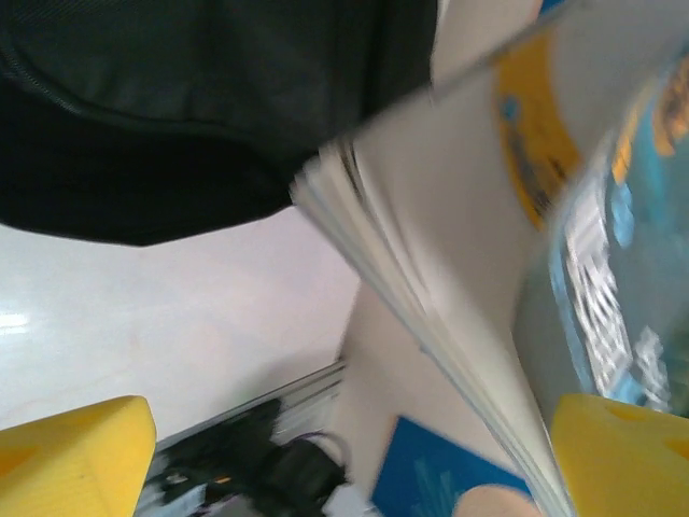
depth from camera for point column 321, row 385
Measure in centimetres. 73 cm.
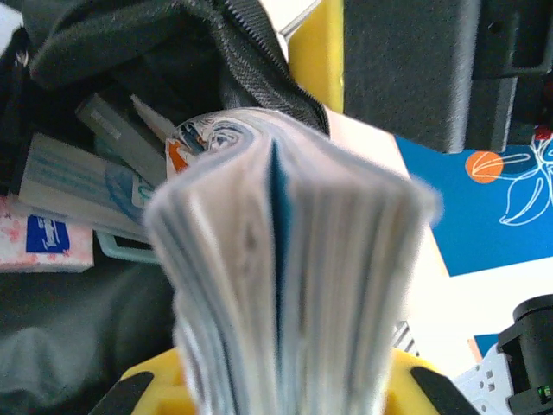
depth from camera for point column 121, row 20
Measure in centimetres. 12 cm.
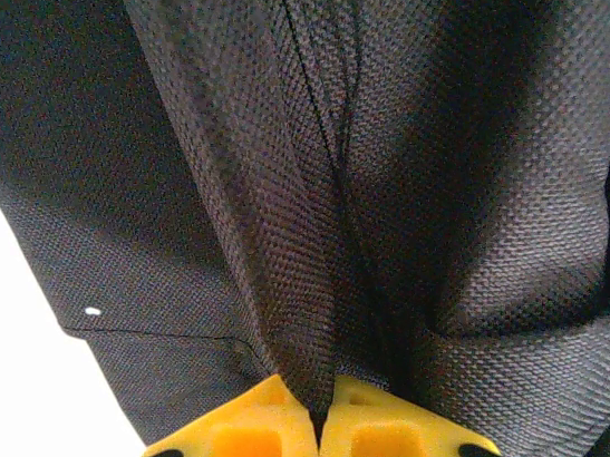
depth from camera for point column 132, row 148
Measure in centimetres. 12 cm.
